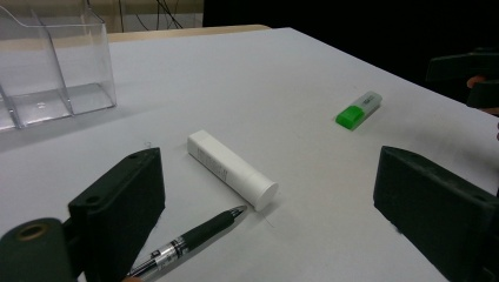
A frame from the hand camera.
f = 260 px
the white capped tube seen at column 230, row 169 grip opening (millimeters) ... 24
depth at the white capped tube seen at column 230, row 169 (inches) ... 8.0
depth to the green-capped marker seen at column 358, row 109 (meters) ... 0.340
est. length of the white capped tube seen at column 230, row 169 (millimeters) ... 90
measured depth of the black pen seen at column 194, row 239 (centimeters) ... 16.5
